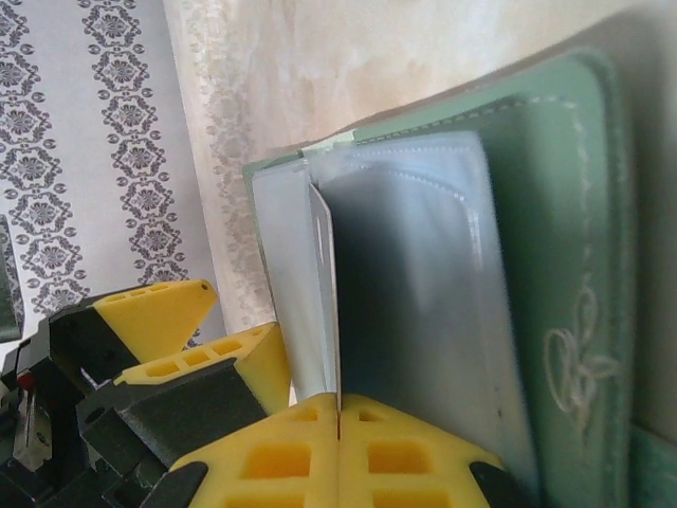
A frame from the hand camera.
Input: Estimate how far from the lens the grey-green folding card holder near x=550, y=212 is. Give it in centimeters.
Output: 4.8
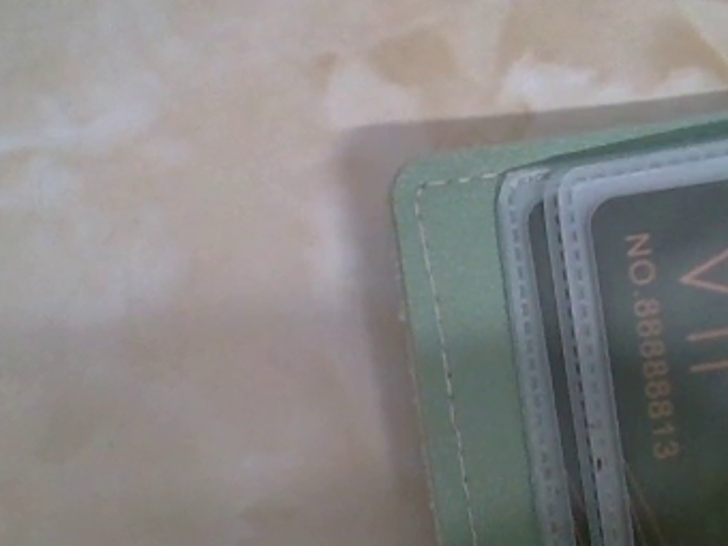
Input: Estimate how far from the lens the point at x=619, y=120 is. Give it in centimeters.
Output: 10.6
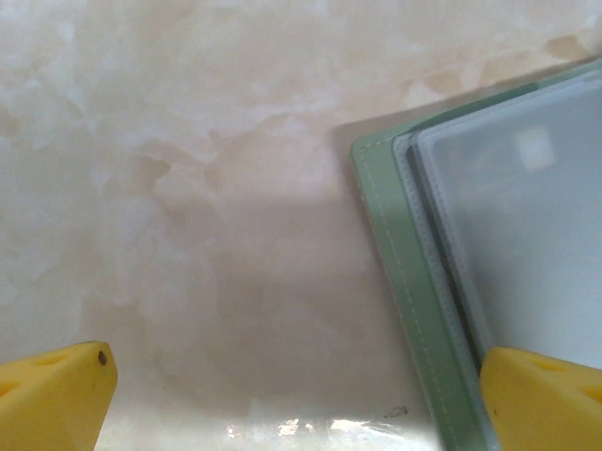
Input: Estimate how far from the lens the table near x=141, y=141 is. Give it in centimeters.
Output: 12.2
